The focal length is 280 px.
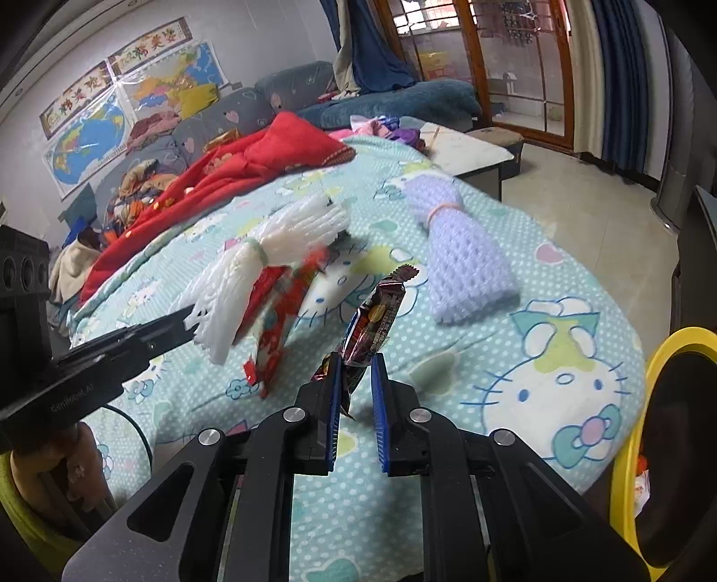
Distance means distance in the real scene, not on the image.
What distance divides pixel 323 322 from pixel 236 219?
293 millimetres

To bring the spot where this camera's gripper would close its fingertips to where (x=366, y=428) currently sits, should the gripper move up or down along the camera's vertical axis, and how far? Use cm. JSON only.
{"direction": "down", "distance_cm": 3.7}

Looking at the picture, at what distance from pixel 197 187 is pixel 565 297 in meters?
0.642

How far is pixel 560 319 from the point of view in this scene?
0.462 ft

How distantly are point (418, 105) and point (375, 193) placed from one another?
4.838ft

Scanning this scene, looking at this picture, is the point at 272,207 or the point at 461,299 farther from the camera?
the point at 272,207

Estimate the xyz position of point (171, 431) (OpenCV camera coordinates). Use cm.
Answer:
(-15.1, 11.2, 16.6)

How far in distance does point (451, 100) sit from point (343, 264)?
1939 millimetres

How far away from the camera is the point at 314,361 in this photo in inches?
7.18

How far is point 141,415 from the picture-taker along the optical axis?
18.4 cm

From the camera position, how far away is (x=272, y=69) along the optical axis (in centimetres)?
214.2

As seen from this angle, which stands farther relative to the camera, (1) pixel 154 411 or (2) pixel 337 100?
(2) pixel 337 100

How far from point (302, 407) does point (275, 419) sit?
1.2cm

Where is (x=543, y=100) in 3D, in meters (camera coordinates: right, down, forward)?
(1.407, -1.454, 1.306)

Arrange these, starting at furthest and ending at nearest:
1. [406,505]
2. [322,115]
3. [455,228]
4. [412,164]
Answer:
[322,115]
[412,164]
[455,228]
[406,505]

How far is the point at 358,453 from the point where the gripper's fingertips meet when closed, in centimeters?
4.8

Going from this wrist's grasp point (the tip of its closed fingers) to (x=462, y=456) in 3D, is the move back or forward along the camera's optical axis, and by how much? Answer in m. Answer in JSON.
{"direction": "back", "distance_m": 0.071}

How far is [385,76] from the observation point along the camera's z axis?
1794 millimetres

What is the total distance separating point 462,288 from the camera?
6.26 inches

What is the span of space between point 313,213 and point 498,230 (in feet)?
0.509

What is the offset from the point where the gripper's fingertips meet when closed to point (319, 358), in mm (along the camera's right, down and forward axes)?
(-26, 7, 54)

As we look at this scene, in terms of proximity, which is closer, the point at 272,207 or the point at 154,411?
the point at 154,411

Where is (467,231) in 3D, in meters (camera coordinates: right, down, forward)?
(0.074, -0.042, 0.171)

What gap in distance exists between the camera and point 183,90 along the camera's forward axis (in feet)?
5.566

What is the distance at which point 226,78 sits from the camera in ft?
6.321

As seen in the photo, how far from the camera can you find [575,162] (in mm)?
1239

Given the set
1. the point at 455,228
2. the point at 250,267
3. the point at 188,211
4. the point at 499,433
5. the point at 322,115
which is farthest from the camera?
the point at 322,115
